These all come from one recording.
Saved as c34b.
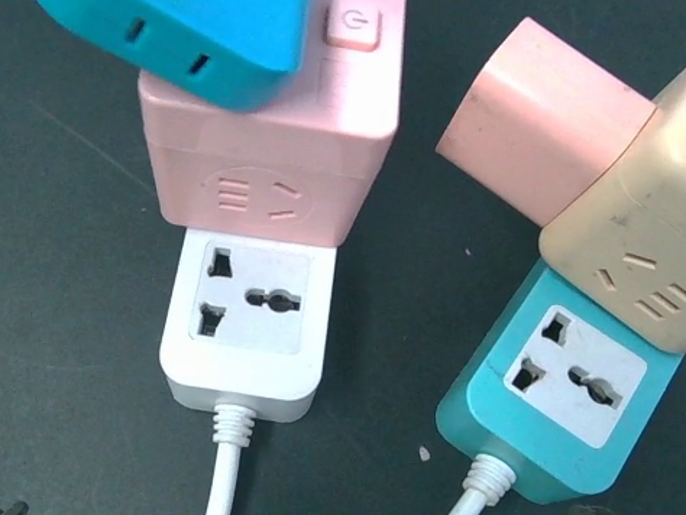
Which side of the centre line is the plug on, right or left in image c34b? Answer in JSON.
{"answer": "right"}

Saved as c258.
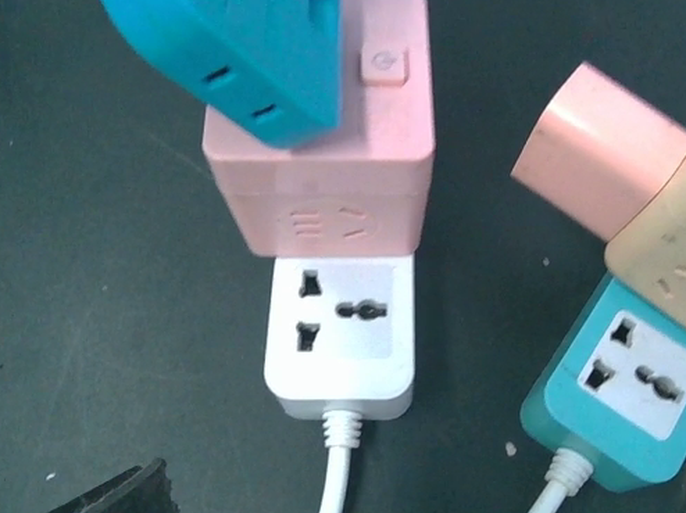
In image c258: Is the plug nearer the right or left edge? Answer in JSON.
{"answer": "right"}

